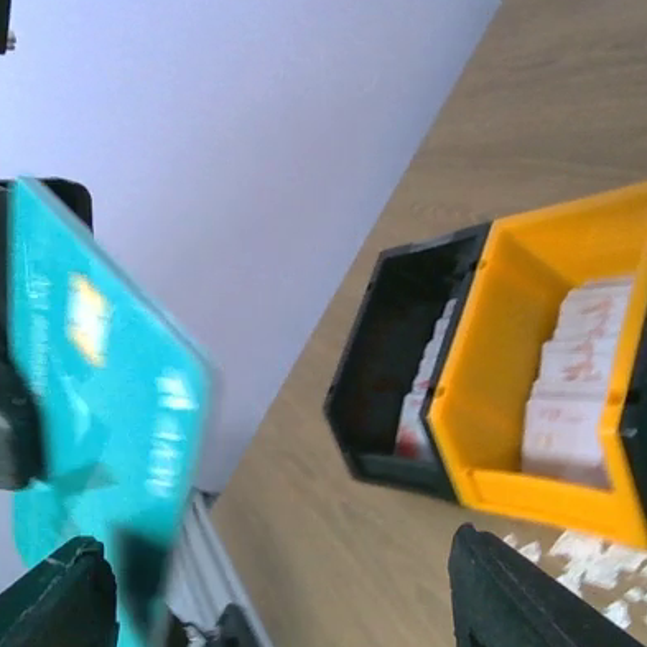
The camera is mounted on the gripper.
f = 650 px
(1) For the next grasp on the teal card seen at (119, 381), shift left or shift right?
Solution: Left.
